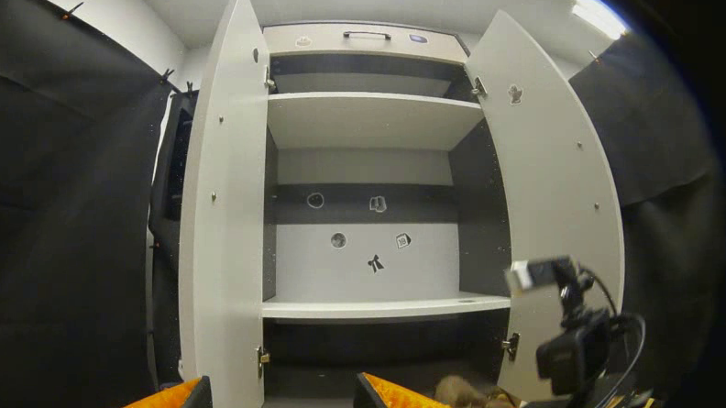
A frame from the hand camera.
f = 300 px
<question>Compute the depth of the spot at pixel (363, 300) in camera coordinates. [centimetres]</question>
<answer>73 cm from the camera.</answer>
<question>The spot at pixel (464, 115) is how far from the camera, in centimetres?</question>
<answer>62 cm or so.</answer>
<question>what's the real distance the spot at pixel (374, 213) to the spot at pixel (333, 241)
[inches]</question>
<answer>Around 6 in.</answer>
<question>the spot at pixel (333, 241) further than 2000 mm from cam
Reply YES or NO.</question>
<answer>NO.</answer>
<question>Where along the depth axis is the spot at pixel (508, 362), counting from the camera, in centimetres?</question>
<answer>I'd estimate 42 cm.</answer>
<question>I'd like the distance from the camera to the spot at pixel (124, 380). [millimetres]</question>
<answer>The camera is 589 mm from the spot at pixel (124, 380).</answer>
